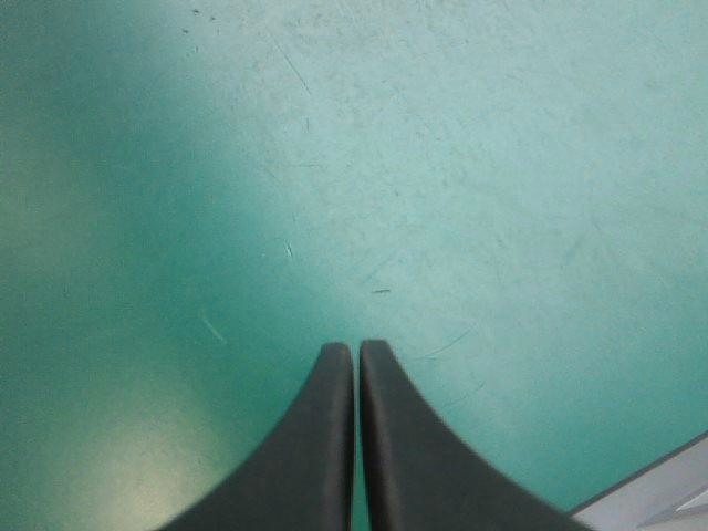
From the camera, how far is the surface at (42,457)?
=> 25.9 cm.
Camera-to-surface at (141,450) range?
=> 25.9 cm.
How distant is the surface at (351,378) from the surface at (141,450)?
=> 20.1 cm.
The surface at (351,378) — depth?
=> 10.0 cm.
